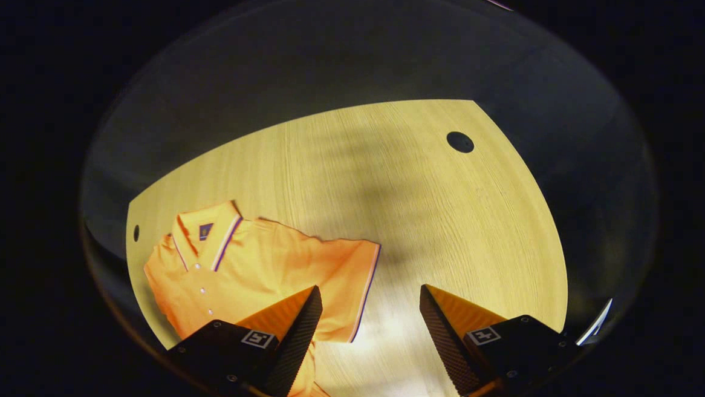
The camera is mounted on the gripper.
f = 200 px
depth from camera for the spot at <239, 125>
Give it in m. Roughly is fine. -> About 0.30m
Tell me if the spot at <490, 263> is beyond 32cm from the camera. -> Nope
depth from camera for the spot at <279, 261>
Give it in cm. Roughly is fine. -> About 23cm
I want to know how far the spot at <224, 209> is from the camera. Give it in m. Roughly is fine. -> About 0.27m
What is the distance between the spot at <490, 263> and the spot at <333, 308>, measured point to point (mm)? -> About 216mm
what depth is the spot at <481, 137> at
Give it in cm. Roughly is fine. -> About 29cm
